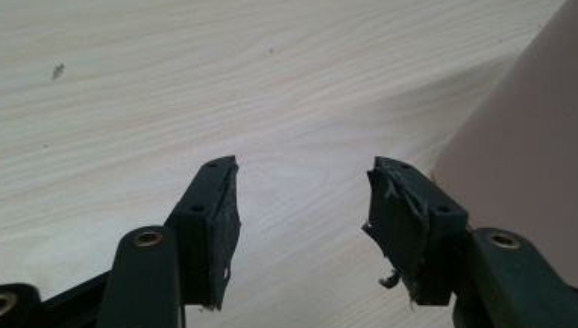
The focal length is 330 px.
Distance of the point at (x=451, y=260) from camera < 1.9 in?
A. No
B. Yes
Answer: A
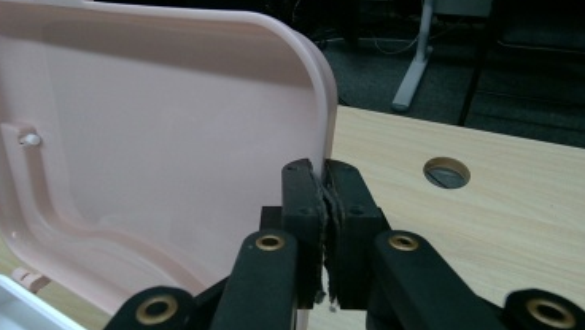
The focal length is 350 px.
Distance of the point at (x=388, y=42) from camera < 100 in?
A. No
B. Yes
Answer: B
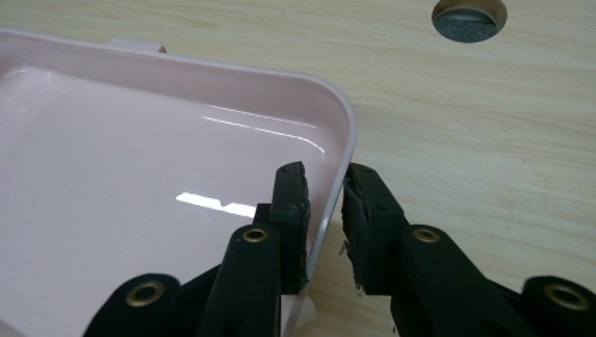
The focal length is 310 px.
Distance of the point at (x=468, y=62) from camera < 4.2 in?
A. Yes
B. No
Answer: B
